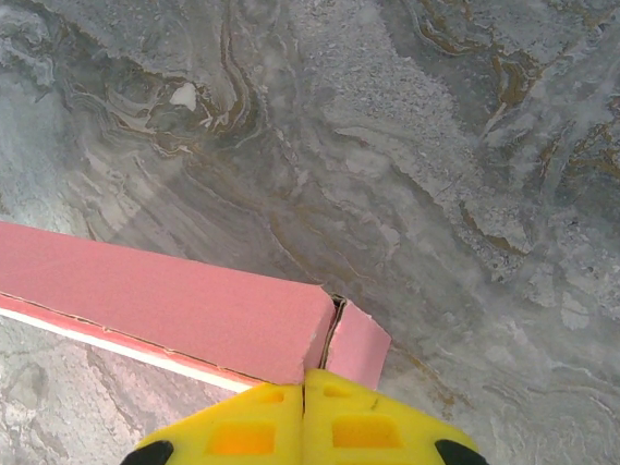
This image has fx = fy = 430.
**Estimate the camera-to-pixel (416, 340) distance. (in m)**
0.215

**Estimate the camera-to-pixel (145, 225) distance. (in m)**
0.273

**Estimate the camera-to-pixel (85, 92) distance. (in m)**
0.309

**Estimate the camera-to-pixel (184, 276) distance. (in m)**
0.119

